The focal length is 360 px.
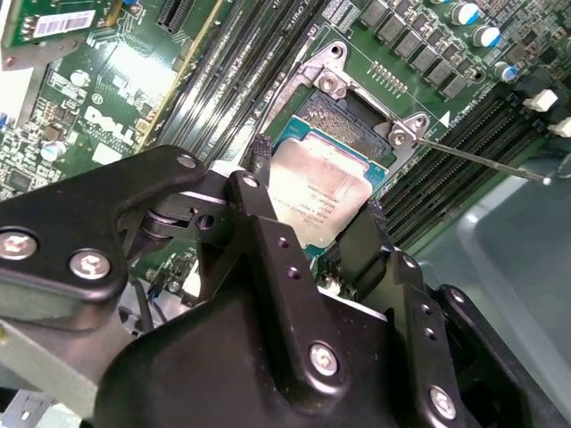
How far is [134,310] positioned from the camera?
0.924 feet

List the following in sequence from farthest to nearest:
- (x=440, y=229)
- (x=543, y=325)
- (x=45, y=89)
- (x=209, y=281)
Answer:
(x=440, y=229) > (x=45, y=89) > (x=543, y=325) > (x=209, y=281)

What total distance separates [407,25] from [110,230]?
0.493 ft

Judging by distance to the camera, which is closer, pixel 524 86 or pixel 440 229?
pixel 524 86

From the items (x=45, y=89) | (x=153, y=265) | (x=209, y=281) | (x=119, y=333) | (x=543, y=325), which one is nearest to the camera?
(x=119, y=333)

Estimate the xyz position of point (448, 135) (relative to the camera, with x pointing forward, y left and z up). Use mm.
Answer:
(183, -85, 40)

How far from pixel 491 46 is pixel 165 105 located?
15.5cm

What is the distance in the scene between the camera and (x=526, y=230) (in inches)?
6.85

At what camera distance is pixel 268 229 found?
8.7 centimetres

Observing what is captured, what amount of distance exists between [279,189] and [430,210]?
0.356 ft

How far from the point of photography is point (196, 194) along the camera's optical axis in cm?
10.0

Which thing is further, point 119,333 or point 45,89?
point 45,89

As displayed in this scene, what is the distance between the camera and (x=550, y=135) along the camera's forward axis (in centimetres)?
17.5

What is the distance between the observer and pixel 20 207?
63 millimetres

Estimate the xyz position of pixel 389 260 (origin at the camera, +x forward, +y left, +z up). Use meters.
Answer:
(0.121, -0.036, -0.017)

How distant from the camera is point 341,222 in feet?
0.495

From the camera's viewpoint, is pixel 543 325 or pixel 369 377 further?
pixel 543 325

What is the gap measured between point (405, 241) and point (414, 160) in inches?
2.11

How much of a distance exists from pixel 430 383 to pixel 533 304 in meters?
0.116

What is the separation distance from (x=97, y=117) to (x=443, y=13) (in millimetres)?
172

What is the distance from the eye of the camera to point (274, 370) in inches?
2.45

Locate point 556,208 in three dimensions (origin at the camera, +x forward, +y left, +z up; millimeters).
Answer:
(167, -130, 2)

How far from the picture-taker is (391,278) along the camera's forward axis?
0.109 metres
